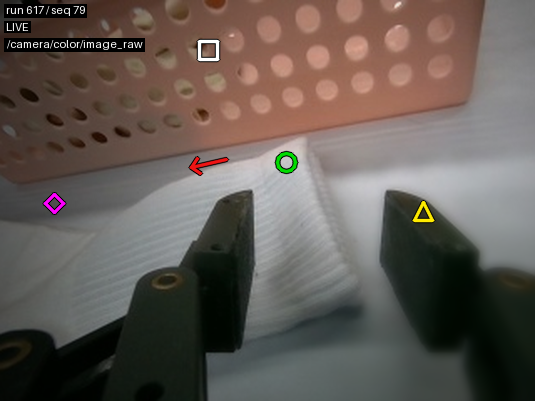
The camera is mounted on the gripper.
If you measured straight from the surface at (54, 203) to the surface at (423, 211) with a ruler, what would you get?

roughly 8in

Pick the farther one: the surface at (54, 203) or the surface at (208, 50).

the surface at (54, 203)

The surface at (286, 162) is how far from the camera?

roughly 5in

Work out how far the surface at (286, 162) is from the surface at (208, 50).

roughly 2in

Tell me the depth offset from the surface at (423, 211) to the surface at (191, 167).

roughly 4in

